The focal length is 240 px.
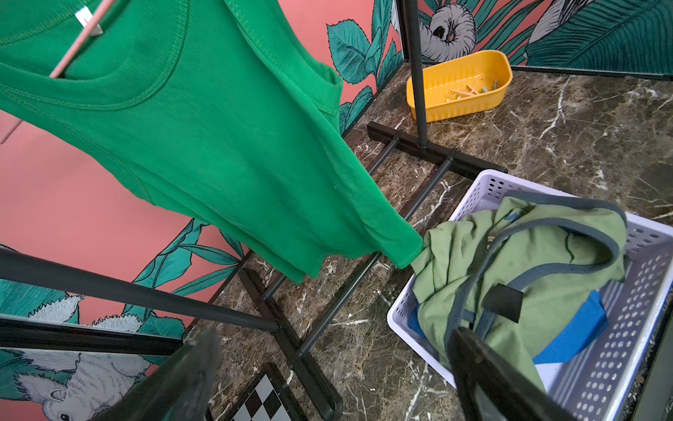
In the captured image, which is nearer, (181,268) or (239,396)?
(239,396)

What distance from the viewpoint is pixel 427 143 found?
60.5 centimetres

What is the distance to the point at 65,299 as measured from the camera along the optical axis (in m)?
0.473

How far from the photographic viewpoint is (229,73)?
222 mm

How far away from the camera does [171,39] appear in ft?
0.658

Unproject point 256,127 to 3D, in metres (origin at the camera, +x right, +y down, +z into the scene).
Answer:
(-0.082, -0.080, 0.262)

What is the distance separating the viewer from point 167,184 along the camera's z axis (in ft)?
0.988

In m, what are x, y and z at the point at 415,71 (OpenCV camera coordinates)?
(0.163, -0.240, 0.456)

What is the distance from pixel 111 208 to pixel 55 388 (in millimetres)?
303

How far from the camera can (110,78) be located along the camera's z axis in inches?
8.22

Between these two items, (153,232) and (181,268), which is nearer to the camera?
(153,232)

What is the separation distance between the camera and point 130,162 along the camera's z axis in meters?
0.272

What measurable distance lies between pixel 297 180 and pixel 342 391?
39.5 centimetres

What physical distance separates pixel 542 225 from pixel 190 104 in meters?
0.498

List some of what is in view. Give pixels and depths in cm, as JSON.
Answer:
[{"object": "small white sewn label", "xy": [84, 17], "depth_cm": 19.0}]

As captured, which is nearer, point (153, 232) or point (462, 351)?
point (462, 351)

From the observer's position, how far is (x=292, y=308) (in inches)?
22.62

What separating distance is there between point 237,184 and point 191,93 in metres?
0.115
